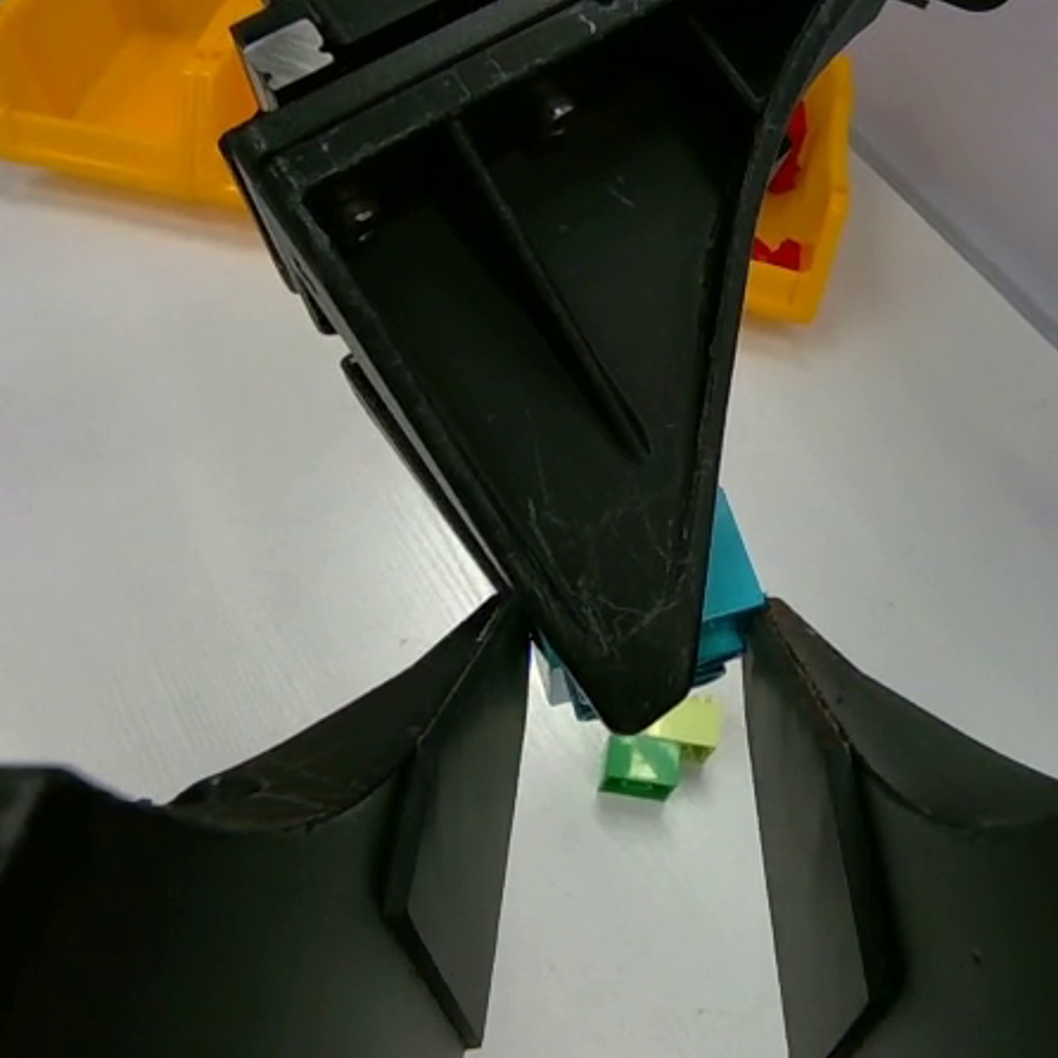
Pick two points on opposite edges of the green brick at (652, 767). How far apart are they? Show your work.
True size ≈ 3.1 cm
Endpoints: (606, 761), (679, 772)
Size in the image = √((679 − 606)² + (772 − 761)²) = 74 px
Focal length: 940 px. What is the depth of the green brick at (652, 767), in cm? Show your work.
Depth = focal length × true size / size in the image = 940 × 3.1 / 74 = 39.4 cm
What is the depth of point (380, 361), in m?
0.11
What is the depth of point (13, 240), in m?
0.53
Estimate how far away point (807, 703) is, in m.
0.10
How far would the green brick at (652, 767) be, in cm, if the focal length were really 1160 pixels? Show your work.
Depth = focal length × true size / size in the image = 1160 × 3.1 / 74 = 48.6 cm
